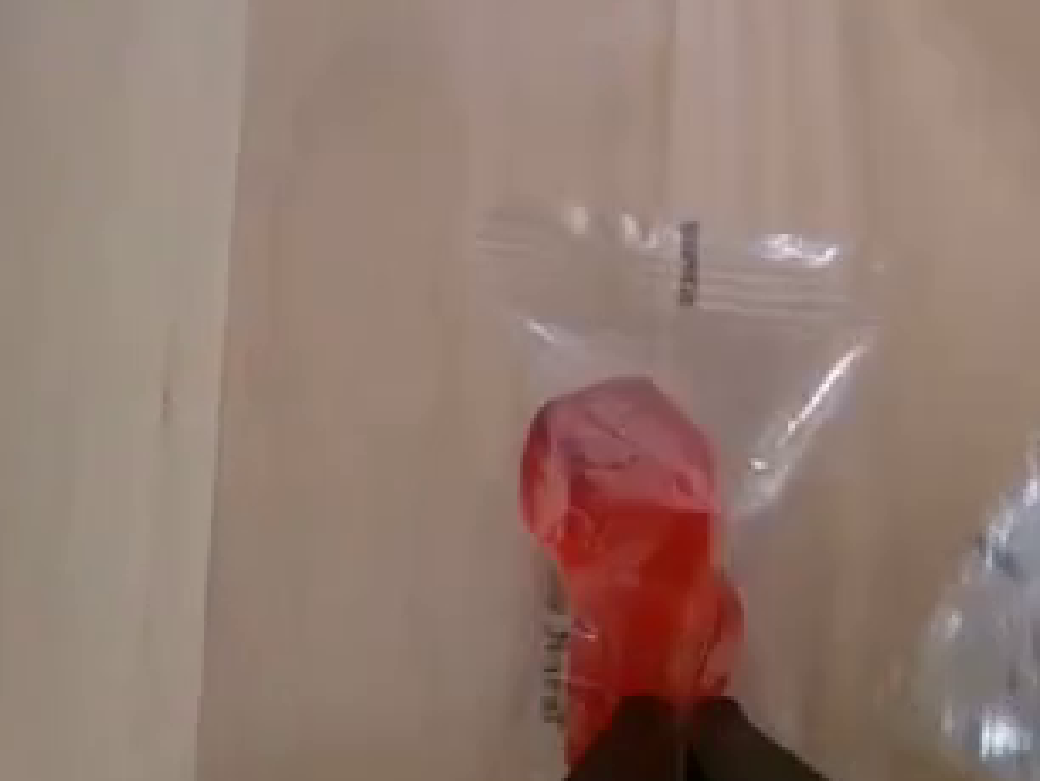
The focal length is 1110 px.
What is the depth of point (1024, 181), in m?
0.110
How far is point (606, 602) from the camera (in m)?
0.107
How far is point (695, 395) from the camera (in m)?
0.111
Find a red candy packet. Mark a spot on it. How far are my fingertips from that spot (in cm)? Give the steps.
Where the fingertips would meet: at (695, 749), depth ≈ 11.0 cm
Red candy packet: at (695, 337), depth ≈ 11.2 cm
Ahead = object depth − fingertip depth = 11.2 − 11.0 = 0.2 cm
Right of the fingertips ≈ 0.0 cm
Down from the fingertips ≈ -4.1 cm
Straight-line distance = √(ahead² + right² + down²) = √(0.2² + 0.0² + (-4.1)²) = 4.1 cm
